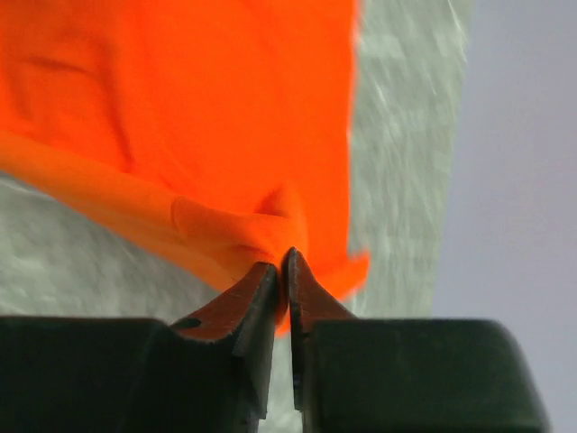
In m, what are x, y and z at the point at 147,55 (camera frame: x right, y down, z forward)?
(-0.114, -0.122, 0.270)

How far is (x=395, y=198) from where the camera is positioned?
52.5 cm

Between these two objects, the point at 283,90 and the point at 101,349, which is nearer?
the point at 101,349

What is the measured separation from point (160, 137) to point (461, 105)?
48.9 cm

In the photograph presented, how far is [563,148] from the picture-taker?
473 millimetres

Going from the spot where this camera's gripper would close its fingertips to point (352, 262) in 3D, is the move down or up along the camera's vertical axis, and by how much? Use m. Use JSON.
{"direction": "down", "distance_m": 0.045}

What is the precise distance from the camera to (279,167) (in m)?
0.370

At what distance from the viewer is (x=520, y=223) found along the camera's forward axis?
1.738 ft

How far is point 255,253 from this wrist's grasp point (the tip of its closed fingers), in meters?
0.022

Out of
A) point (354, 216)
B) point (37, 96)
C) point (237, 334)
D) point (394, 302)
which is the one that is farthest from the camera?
point (394, 302)

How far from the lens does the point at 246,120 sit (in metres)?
0.337

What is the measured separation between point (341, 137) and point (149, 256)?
0.820 feet

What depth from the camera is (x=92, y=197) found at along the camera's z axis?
0.206 metres

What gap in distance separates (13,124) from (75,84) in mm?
48

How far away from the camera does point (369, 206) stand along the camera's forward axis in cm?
48.9

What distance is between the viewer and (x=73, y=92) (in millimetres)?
248

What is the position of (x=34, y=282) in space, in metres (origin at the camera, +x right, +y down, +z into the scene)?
(-0.194, 0.050, 0.260)

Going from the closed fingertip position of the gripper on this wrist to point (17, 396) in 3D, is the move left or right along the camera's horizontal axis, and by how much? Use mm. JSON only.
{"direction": "left", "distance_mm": 18}

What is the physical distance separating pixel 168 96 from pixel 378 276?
38.9 cm

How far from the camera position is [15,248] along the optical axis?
249mm

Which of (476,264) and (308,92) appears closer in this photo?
(308,92)

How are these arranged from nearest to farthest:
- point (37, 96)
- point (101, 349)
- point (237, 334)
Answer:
point (101, 349), point (237, 334), point (37, 96)

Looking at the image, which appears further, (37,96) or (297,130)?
(297,130)

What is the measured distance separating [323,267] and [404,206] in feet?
0.624

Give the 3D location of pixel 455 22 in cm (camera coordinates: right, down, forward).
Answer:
(24.4, -29.4, 53.5)

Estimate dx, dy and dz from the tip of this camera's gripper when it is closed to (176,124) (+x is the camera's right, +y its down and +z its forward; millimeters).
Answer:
(-94, -93, 144)

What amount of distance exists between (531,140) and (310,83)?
346 mm
